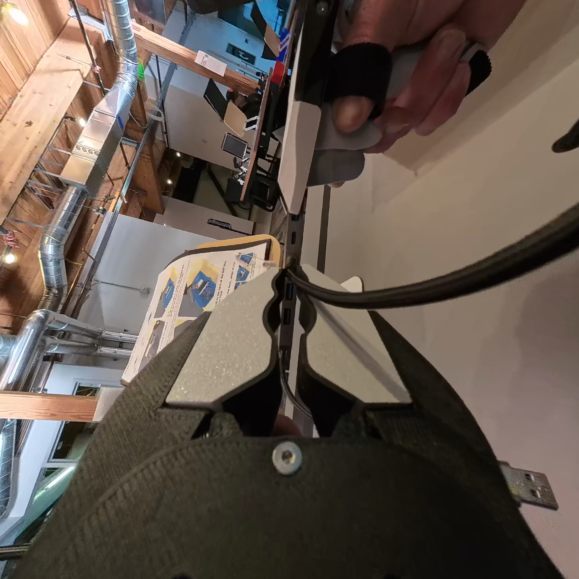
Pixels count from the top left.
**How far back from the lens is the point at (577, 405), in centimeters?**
It's roughly 16.8 centimeters from the lens.

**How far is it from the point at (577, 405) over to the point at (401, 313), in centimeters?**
Around 18.2 centimeters, point to point.

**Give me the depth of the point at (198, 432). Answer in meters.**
The point at (198, 432) sits about 0.058 meters away.

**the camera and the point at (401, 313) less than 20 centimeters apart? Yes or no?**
no

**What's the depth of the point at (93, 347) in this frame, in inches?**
143.9 inches.

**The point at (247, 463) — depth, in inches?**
1.9 inches.

